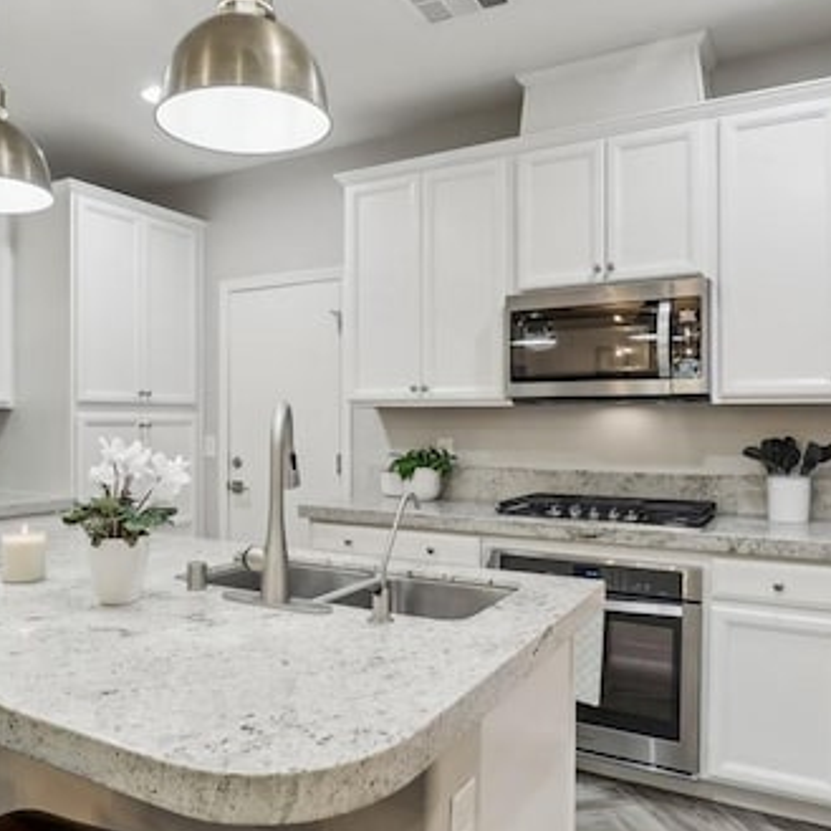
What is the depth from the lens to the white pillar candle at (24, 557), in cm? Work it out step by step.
Edge pixels: (25, 523), (25, 584)
Physical span parallel to the image plane ≈ 13.6 cm
Span in the image = 584 − 523 = 61 px
Focal length ≈ 800 px
Depth = focal length × physical span ÷ span in the image = 800 × 13.6 ÷ 61 = 178.4 cm
